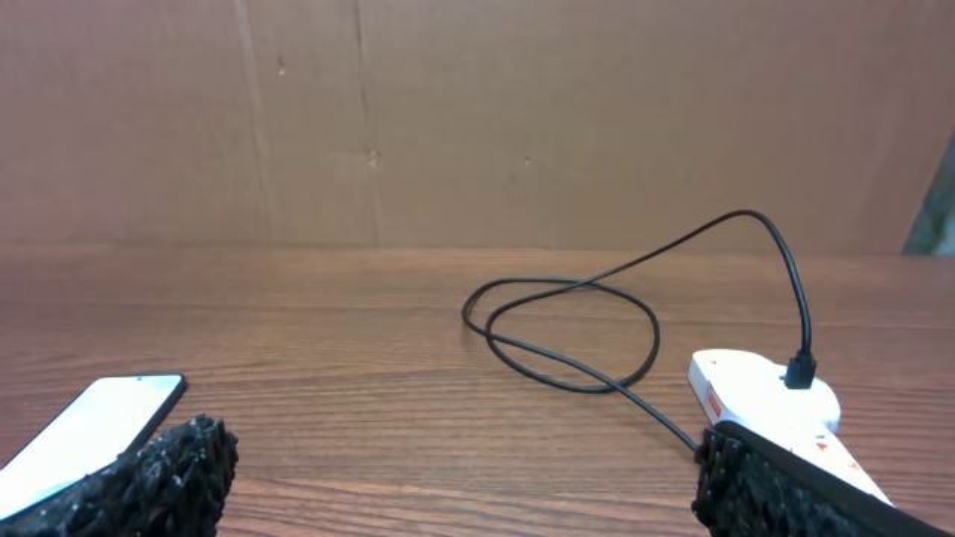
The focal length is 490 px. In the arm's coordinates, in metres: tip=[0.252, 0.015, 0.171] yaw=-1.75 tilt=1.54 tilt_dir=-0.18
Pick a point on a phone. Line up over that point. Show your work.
Phone: at (114, 415)
Where the gripper would land: below the picture
Gap right in the picture: about -0.269 m
Gap up in the picture: about 0.195 m
Picture right, in the arm's axes = (cos(yaw), sin(yaw)) = (cos(-1.75), sin(-1.75)) = (-0.178, -0.984)
Picture up, in the arm's axes = (-sin(yaw), cos(yaw)) = (0.984, -0.178)
Move = gap right * picture right + gap up * picture up = -0.269 * (-0.178, -0.984) + 0.195 * (0.984, -0.178) = (0.240, 0.230) m
New position = tip + move = (0.252, 0.015) + (0.240, 0.230) = (0.492, 0.245) m
Length of the move = sqrt(0.240^2 + 0.230^2) = 0.332 m
Lined up already (within 0.02 m)? 0.332 >= 0.02, so no
